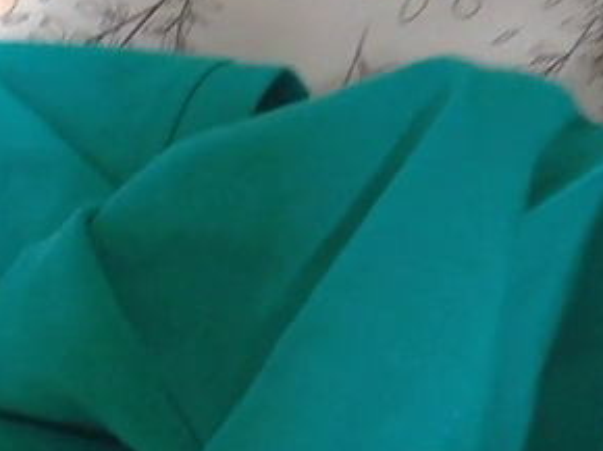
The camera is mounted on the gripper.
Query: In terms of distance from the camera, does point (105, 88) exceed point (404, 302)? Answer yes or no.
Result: Yes.
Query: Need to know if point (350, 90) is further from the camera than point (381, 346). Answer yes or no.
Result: Yes.
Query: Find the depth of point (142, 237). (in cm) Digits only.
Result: 12.6
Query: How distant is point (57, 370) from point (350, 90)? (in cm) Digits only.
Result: 6.5
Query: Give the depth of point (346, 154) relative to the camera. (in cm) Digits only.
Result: 12.9
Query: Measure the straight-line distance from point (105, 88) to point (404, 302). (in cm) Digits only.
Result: 9.2
